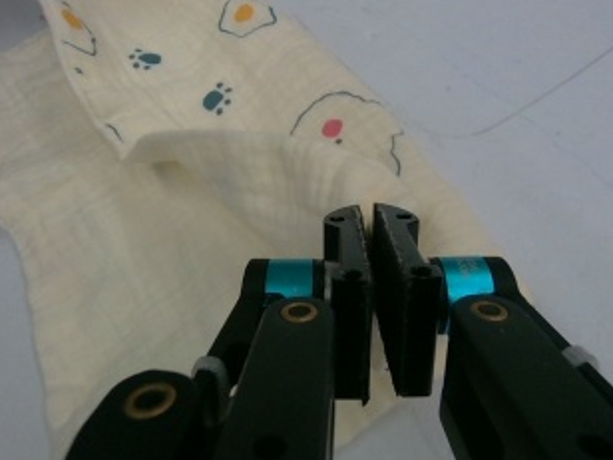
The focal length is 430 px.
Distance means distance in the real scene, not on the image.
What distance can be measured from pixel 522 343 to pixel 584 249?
0.107m

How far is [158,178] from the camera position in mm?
197

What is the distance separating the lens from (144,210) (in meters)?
0.190

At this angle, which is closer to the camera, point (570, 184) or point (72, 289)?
point (570, 184)

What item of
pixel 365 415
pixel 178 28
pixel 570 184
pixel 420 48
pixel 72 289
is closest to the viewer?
pixel 365 415

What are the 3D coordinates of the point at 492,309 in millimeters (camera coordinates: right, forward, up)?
(31, 70, -13)

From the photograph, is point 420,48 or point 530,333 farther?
point 420,48

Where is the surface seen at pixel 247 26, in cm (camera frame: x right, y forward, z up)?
(-2.9, 21.8, 10.3)

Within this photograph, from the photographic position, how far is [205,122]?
0.200m

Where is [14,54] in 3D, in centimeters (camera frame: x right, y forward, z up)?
(-17.7, 26.6, 10.7)

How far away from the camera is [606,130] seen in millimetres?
164

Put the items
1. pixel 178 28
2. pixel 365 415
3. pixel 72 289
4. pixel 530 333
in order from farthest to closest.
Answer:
1. pixel 178 28
2. pixel 72 289
3. pixel 365 415
4. pixel 530 333

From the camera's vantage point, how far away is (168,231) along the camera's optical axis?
0.599 feet

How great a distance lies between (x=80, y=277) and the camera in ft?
0.593

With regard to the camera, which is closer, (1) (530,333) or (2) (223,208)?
(1) (530,333)

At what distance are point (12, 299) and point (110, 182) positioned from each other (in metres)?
0.063

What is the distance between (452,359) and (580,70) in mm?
169

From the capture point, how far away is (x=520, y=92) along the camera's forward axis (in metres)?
0.180

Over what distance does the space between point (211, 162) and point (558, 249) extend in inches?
5.19

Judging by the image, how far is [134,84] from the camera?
21.8cm

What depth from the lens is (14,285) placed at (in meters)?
0.187

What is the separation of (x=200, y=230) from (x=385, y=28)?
135 millimetres

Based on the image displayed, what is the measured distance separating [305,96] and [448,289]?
0.433 ft
